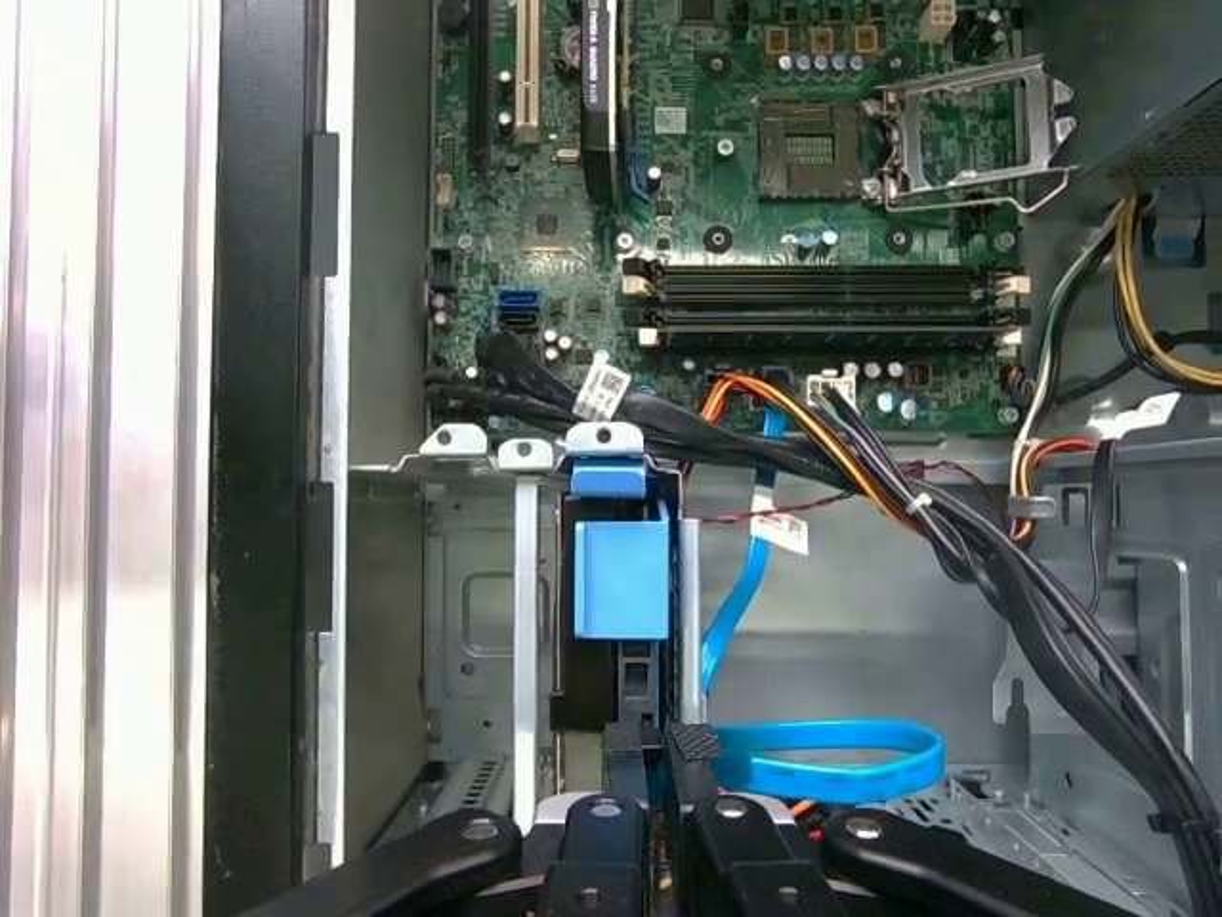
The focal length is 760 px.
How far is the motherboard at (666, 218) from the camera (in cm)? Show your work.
Actual size: about 24.2 cm
Edges: (432, 218), (1016, 218)
Size in the image = 1016 - 432 = 584 px
Depth = focal length * actual size / size in the image = 760 * 24.2 / 584 = 31.5 cm
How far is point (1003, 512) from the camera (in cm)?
30.8
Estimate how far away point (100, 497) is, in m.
0.335
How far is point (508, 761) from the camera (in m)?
0.310
